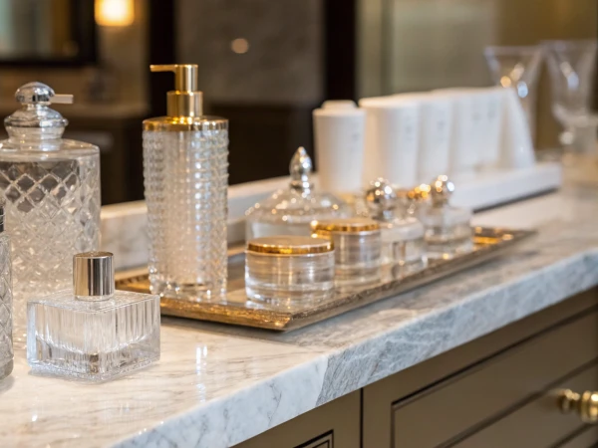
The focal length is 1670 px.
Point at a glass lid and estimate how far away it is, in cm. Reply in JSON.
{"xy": [299, 198], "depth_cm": 151.2}
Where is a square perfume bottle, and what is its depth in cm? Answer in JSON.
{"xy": [93, 326], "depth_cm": 117.5}
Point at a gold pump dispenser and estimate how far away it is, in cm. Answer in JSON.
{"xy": [185, 193], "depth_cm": 136.9}
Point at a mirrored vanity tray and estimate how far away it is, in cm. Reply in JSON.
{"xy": [326, 305], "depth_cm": 132.4}
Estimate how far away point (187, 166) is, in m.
1.369
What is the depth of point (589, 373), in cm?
169.1
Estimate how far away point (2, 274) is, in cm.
116.7
